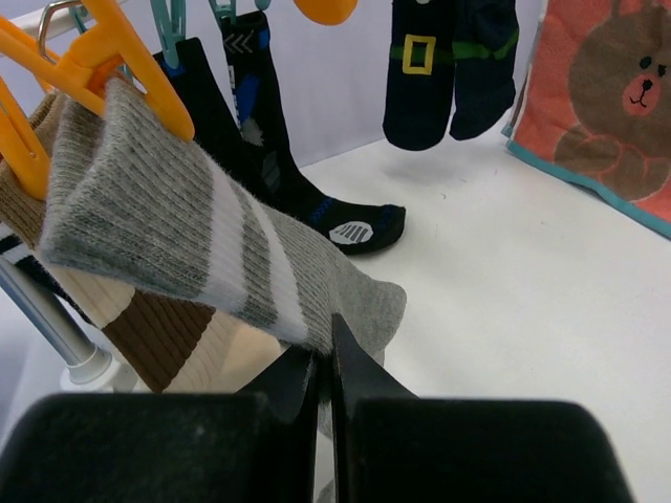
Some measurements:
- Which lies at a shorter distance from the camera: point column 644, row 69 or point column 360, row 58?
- Point column 644, row 69
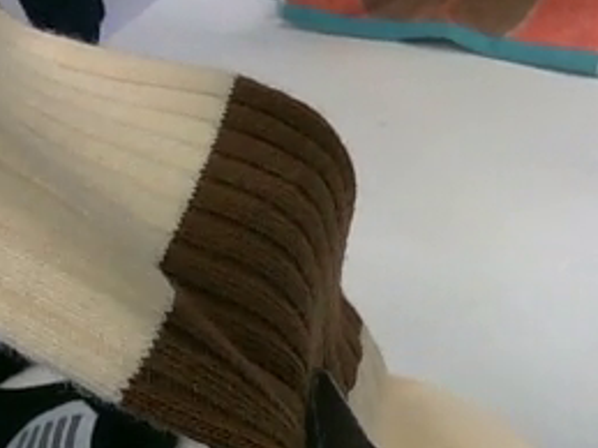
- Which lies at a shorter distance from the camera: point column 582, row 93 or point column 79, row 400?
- Point column 79, row 400
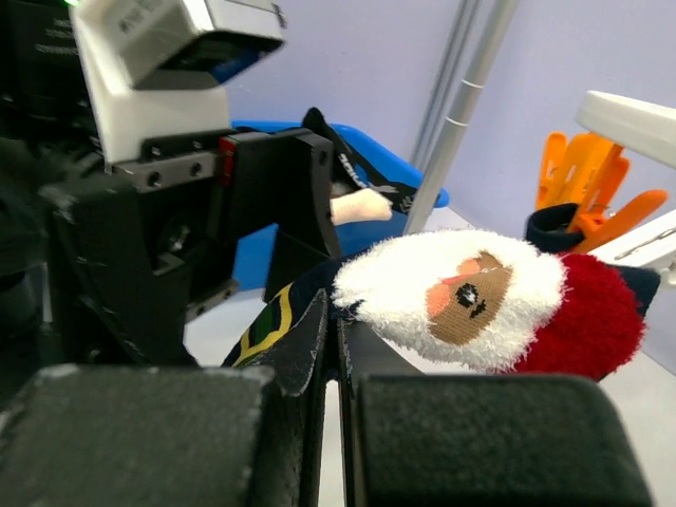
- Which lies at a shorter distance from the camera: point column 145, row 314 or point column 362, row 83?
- Point column 145, row 314
